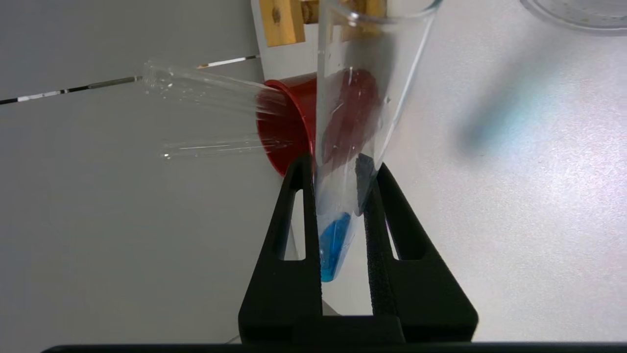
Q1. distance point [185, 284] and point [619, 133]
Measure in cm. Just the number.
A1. 47.2

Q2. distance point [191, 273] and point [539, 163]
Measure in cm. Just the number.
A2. 42.5

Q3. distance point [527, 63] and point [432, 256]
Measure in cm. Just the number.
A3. 15.4

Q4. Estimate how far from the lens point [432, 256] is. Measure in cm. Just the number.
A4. 8.1

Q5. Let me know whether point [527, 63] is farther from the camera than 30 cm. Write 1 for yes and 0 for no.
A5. 0

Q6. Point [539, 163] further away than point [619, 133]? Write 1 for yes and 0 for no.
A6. 1

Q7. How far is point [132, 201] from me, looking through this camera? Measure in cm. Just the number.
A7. 37.3

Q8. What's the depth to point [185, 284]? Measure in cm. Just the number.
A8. 44.4

